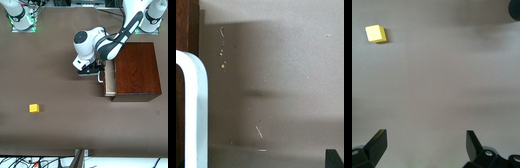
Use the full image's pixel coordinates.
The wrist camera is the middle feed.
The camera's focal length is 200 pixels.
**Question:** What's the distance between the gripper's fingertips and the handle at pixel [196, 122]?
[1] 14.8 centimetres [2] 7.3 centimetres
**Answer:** 2

